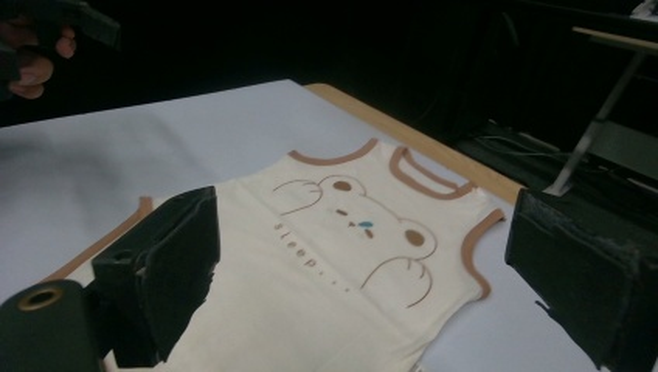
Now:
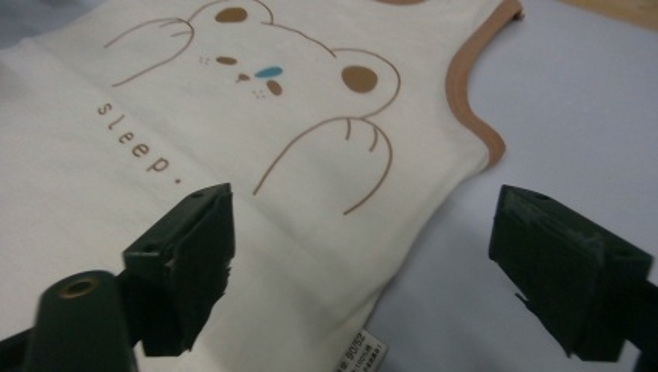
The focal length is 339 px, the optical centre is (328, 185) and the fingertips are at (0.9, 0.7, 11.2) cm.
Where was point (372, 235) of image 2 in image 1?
[421, 319]
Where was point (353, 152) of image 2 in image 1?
[411, 276]
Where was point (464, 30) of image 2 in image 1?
[472, 221]
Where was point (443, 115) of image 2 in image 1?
[459, 266]
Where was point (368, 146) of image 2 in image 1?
[419, 275]
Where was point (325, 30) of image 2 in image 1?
[395, 205]
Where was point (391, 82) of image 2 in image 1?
[432, 243]
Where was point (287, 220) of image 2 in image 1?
[379, 304]
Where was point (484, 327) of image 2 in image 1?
out of view
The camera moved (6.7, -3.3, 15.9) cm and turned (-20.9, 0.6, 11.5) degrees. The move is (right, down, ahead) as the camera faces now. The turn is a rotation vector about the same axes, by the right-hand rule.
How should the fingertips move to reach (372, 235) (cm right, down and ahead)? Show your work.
Same point in image 1: (421, 319)
Lens distortion: small
Corrected for the turn = (421, 319) rotated by (20.9, -0.6, -11.5) degrees = (423, 170)
Shift in y = 170 - 235 = -65 px
Pixels from centre = 170 - 185 = -15 px
Depth = (focal length * move down - pixels from centre * move ahead) / shift = (339 * (-3.3) - (-15) * 15.9) / (-65) = (-1118.7 - (-238.5)) / (-65) = -880.2 / (-65) = 13.5 cm
Right of the camera = (x - centre x) * depth / focal length = (372 - 328) * 13.5 / 339 = 1.8 cm
Down from the camera = (y - centre y) * depth / focal length = (235 - 185) * 13.5 / 339 = 2.0 cm
From the fingertips = (right, down, depth) - fingertips = (1.8, 2.0, 13.5) - (0.9, 0.7, 11.2) = (0.9, 1.3, 2.3) cm
Between the fingers? no
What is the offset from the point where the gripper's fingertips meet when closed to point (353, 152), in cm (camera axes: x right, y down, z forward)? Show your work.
Same point in image 1: (411, 276)
Lens distortion: small
Corrected for the turn = (411, 276) rotated by (20.9, -0.6, -11.5) degrees = (409, 133)
Shift in x = 409 - 353 = 56 px
Pixels from centre = 409 - 328 = 81 px
Depth = (focal length * move right - pixels from centre * move ahead) / shift = (339 * 6.7 - 81 * 15.9) / 56 = (2271.3 - 1287.9) / 56 = 983.4 / 56 = 17.6 cm
Right of the camera = (x - centre x) * depth / focal length = (353 - 328) * 17.6 / 339 = 1.3 cm
Down from the camera = (y - centre y) * depth / focal length = (152 - 185) * 17.6 / 339 = -1.7 cm
From the fingertips = (right, down, depth) - fingertips = (1.3, -1.7, 17.6) - (0.9, 0.7, 11.2) = (0.4, -2.4, 6.4) cm
Between the fingers? no
